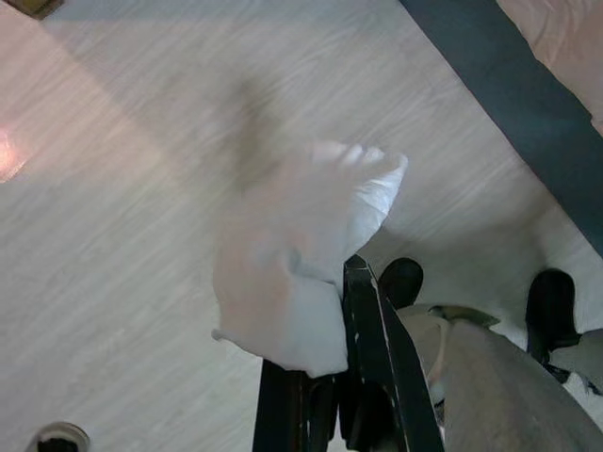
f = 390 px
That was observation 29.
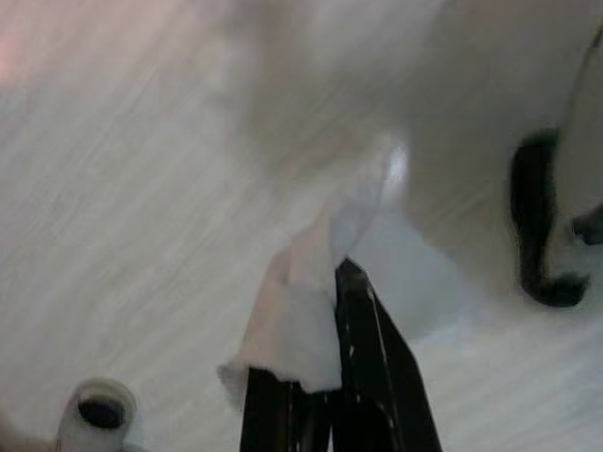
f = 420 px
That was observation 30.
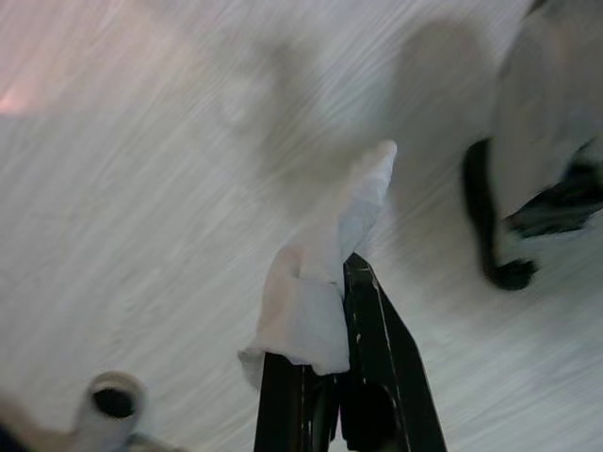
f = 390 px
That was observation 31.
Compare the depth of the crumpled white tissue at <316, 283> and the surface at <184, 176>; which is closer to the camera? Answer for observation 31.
The crumpled white tissue at <316, 283>.
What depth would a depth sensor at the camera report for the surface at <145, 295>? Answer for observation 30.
Roughly 0.583 m.
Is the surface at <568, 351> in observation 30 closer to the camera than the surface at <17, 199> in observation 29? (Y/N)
Y.
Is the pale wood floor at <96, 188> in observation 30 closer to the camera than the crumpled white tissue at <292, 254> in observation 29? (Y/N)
N.
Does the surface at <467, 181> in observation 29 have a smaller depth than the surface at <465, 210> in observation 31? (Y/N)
N.
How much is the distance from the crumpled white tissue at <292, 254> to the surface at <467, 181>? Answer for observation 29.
Roughly 0.624 m.
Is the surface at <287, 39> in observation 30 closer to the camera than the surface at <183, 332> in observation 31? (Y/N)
Y.
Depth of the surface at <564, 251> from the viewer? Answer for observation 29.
Roughly 0.634 m.
